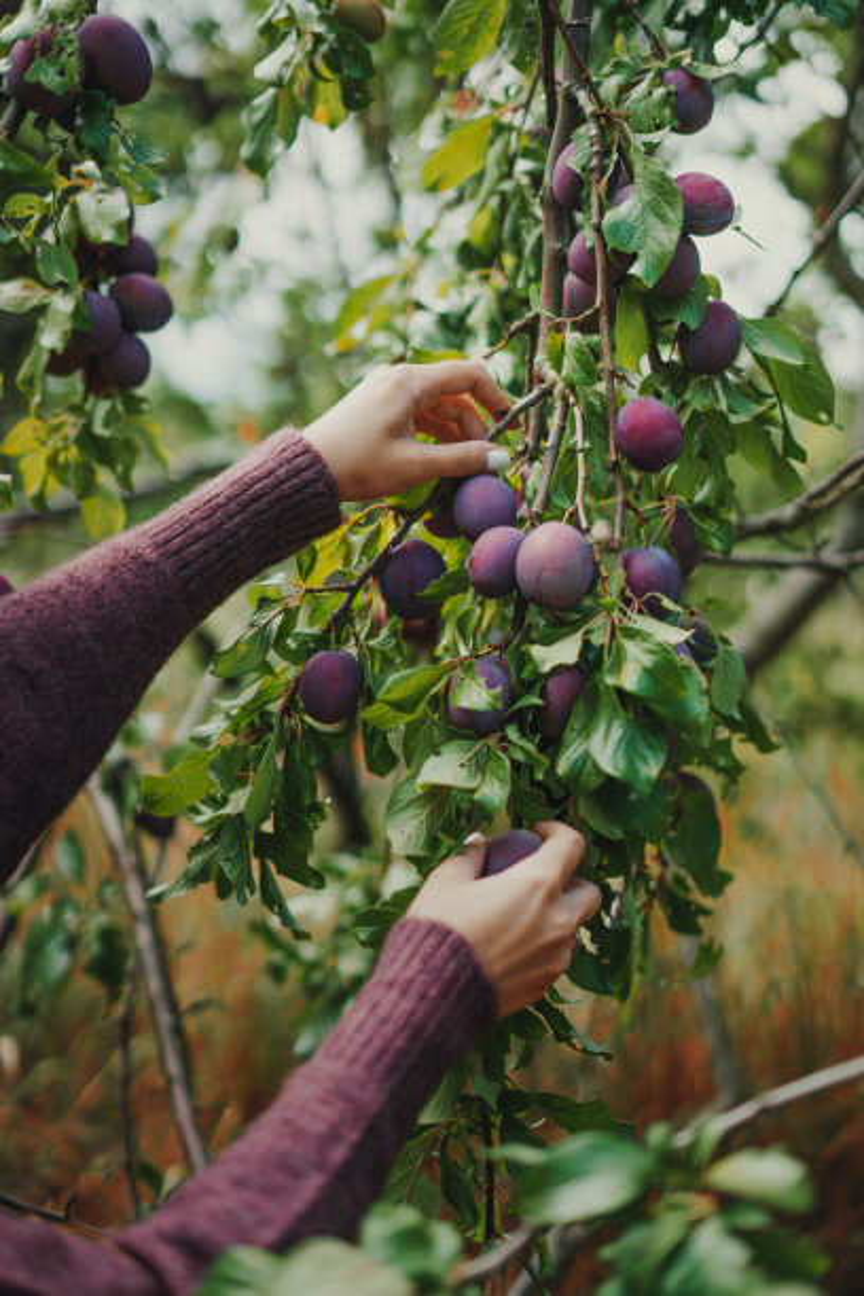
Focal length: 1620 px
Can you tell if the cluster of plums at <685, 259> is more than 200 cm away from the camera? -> no
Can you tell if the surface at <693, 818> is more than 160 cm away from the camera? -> no
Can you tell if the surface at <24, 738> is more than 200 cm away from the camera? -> no
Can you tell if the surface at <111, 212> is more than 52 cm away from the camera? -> yes
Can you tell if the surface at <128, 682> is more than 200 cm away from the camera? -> no
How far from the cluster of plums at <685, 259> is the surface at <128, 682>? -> 372 mm
